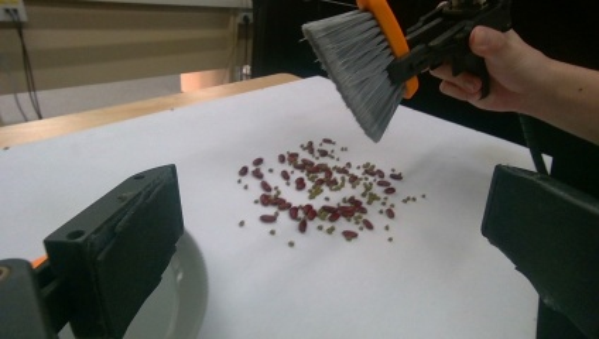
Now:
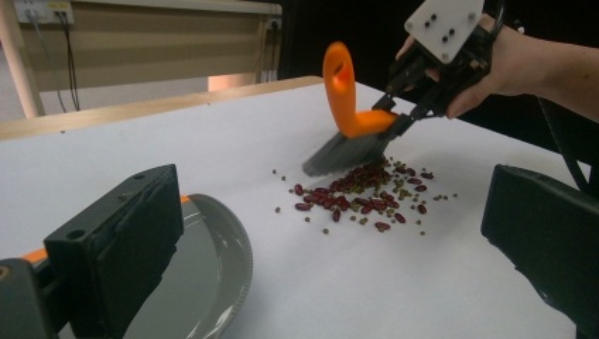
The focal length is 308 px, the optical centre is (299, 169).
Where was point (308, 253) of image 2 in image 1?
[272, 270]
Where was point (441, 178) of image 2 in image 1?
[410, 178]
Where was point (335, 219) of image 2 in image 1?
[301, 230]
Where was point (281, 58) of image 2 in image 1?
[254, 53]
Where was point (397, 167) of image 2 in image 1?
[366, 169]
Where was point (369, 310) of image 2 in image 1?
[334, 328]
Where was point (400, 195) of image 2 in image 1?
[368, 199]
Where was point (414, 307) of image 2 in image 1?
[380, 320]
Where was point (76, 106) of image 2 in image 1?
[37, 110]
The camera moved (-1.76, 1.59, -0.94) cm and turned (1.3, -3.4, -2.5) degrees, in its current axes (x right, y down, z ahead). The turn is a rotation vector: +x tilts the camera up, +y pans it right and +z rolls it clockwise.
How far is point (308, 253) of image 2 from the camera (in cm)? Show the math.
In image 1: (272, 270)
Lens distortion: small
Corrected for the turn = (272, 270) rotated by (-1.3, 3.4, 2.5) degrees = (286, 277)
Shift in y = 277 - 253 = 24 px
Pixels from centre = 277 - 169 = 108 px
Depth = (focal length * move down - pixels from centre * move ahead) / shift = (308 * 1.59 - 108 * (-0.94)) / 24 = (489.72 - (-101.52)) / 24 = 591.24 / 24 = 24.6 cm
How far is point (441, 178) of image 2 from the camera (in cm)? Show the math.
In image 1: (410, 178)
Lens distortion: small
Corrected for the turn = (410, 178) rotated by (-1.3, 3.4, 2.5) degrees = (431, 191)
Shift in y = 191 - 178 = 13 px
Pixels from centre = 191 - 169 = 22 px
Depth = (focal length * move down - pixels from centre * move ahead) / shift = (308 * 1.59 - 22 * (-0.94)) / 13 = (489.72 - (-20.68)) / 13 = 510.4 / 13 = 39.3 cm
